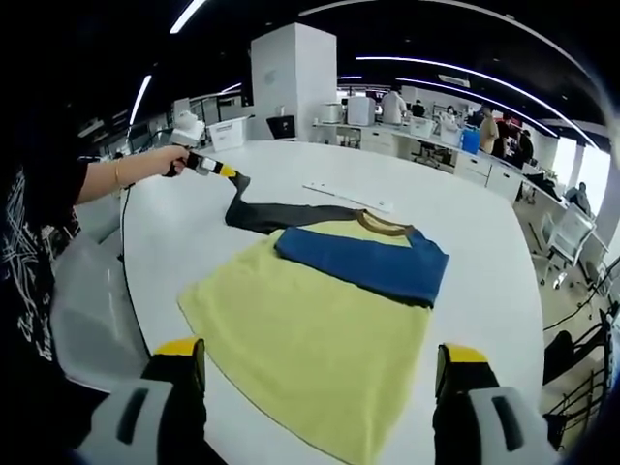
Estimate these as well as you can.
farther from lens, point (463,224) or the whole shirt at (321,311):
point (463,224)
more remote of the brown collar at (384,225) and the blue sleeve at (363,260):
brown collar
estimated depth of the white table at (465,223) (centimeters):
45.9
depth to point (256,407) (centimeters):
17.3
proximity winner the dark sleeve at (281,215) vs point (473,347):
point (473,347)
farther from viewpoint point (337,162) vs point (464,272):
point (337,162)
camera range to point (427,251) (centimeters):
36.5
